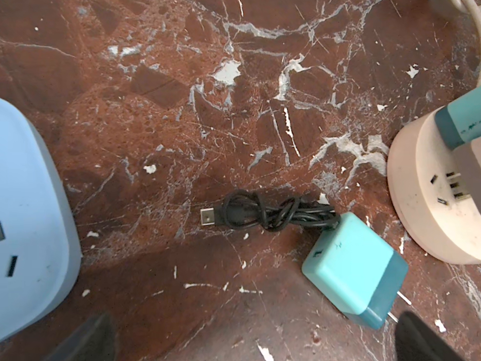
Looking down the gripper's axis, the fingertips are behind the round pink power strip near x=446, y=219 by 9.7 centimeters.
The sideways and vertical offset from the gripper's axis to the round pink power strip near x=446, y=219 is 11.8 centimeters right and 3.9 centimeters down.
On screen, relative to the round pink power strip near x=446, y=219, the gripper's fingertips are lower.
